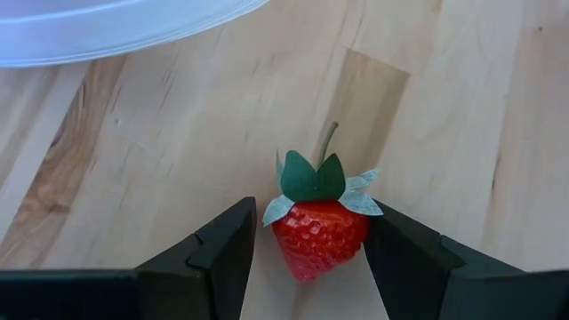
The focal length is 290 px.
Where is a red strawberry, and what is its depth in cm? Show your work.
Location: (321, 232)
Edges: (284, 252), (355, 213)
Span in pixels = √((355 - 284)² + (252 - 213)²) = 81 px
Physical span ≈ 2.7 cm
Distance from the camera = focal length · physical span / span in pixels = 290 · 2.7 / 81 = 9.7 cm
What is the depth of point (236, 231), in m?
0.078
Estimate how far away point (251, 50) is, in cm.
12.0
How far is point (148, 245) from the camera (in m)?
0.105
